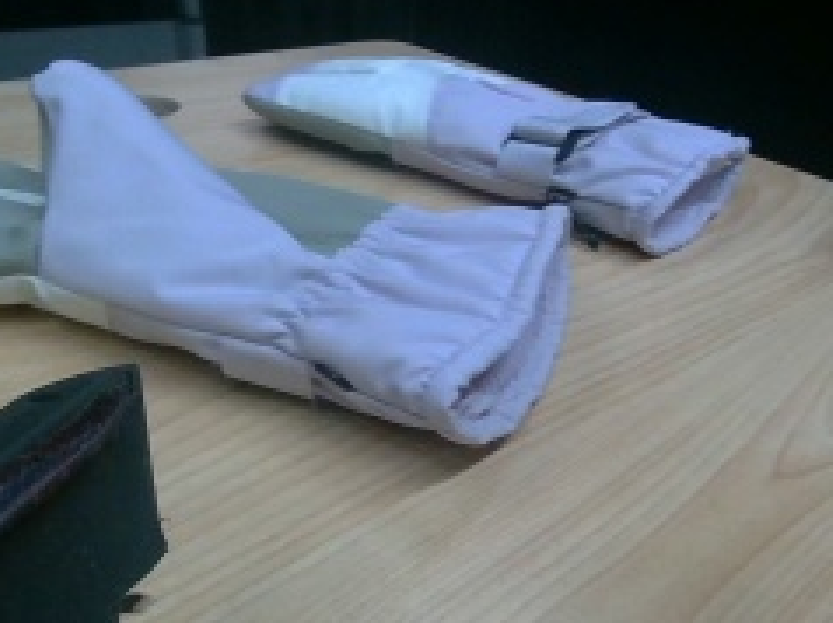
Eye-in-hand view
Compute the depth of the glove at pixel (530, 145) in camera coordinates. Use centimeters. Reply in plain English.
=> About 31.7 cm from the camera.
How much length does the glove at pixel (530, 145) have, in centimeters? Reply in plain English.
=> Approximately 22.1 cm.
